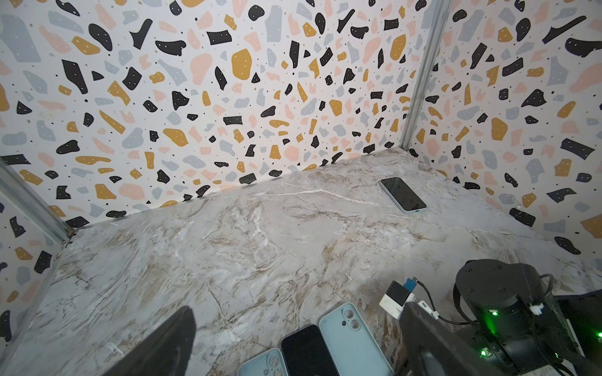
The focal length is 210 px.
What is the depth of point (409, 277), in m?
0.449
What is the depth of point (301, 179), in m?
0.728
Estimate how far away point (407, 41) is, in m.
0.678
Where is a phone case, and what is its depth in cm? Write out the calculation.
Position in the image: (356, 353)
Edges: (333, 360), (373, 337)
Apparent size = sqrt((373 - 333)^2 + (360 - 337)^2) = 46 px
True size: about 7.8 cm
Depth = focal length * true size / apparent size = 210 * 7.8 / 46 = 35.6 cm
